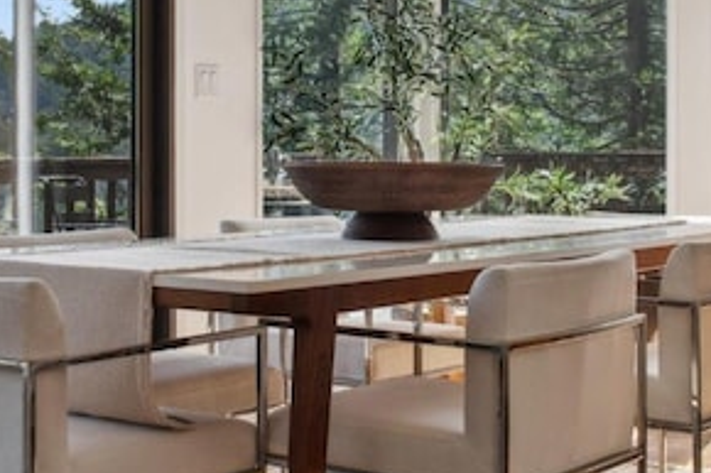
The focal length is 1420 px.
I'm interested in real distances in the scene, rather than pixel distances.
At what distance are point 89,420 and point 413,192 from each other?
98cm

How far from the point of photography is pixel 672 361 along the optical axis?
3208 mm

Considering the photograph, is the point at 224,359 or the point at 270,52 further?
the point at 270,52

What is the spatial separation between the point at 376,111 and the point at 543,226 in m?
2.27

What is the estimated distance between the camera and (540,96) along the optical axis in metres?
5.94

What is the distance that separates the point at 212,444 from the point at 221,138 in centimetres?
277

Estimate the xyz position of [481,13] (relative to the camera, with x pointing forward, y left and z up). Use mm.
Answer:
(6092, -546, 965)

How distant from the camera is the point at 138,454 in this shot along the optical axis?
246cm

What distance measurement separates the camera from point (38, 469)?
2.26 m

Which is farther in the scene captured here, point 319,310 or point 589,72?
point 589,72

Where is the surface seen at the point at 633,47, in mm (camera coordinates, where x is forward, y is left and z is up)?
(5672, -1117, 758)

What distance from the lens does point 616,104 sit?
5721 mm

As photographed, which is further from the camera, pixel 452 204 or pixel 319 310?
pixel 452 204

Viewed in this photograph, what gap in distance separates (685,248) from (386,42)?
285 centimetres

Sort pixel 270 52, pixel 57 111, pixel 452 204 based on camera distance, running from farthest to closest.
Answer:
1. pixel 270 52
2. pixel 57 111
3. pixel 452 204

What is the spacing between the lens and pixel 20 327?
2235mm

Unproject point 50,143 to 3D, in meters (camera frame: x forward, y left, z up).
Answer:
(4.65, 1.01, 0.31)

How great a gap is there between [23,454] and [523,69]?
161 inches

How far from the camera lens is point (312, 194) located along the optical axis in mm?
3273

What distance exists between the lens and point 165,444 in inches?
99.2

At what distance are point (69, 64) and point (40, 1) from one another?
242 millimetres

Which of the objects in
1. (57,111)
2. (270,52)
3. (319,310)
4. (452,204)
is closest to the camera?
(319,310)

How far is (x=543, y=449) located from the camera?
2640mm
